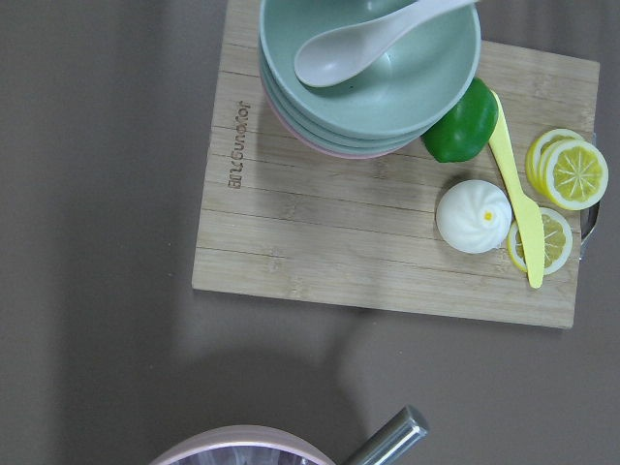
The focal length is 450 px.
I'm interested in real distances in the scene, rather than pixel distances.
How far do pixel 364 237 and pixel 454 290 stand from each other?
90mm

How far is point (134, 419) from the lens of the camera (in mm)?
366

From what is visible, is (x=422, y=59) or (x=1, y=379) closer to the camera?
(x=422, y=59)

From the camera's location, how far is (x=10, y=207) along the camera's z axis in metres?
0.36

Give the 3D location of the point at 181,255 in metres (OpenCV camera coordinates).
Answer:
(-0.107, 0.020, 0.369)

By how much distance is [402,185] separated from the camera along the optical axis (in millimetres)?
375

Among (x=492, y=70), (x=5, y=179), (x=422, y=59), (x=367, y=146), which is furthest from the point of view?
(x=492, y=70)

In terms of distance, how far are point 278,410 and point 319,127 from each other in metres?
0.24

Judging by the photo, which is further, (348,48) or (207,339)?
(207,339)

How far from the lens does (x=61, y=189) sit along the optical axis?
1.180ft

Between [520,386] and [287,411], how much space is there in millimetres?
208

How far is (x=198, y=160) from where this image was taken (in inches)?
14.57

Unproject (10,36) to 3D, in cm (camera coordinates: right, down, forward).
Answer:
(-24.0, -15.6, 35.5)

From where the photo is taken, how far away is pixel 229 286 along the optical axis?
35.9cm

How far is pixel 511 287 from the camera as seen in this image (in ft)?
1.27

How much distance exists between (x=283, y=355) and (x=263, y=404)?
44 mm

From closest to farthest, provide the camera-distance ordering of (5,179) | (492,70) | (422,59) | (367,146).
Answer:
(367,146), (422,59), (5,179), (492,70)

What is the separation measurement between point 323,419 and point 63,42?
1.239 feet

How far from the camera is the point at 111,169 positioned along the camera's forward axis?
1.193ft

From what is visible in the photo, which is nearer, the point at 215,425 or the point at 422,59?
the point at 422,59

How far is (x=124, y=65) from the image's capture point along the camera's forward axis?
0.36 m

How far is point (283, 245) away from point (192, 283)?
0.257ft

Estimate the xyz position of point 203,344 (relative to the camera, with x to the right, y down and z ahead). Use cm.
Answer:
(-8.9, 9.4, 37.1)
